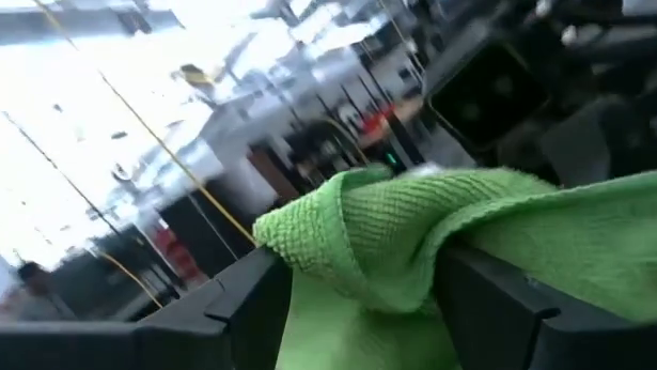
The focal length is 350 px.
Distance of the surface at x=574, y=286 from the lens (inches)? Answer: ~3.2 in
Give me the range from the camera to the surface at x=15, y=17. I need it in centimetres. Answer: ~333.3 cm
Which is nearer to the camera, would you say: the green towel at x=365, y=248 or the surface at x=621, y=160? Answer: The green towel at x=365, y=248
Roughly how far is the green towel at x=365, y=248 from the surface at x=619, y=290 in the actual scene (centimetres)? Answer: ~6.1 cm
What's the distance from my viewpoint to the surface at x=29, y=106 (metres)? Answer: ~3.181 m
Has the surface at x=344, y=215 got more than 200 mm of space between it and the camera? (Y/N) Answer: N
